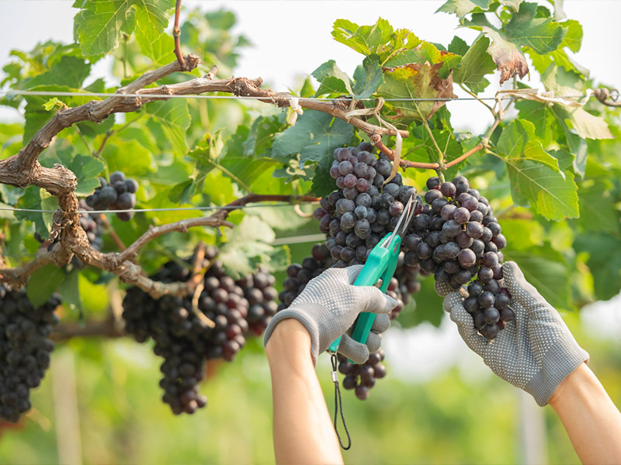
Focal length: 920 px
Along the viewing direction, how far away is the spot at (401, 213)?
About 986 millimeters
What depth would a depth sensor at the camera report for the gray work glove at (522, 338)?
About 989 millimeters
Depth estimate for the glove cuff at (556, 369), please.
About 953 millimeters
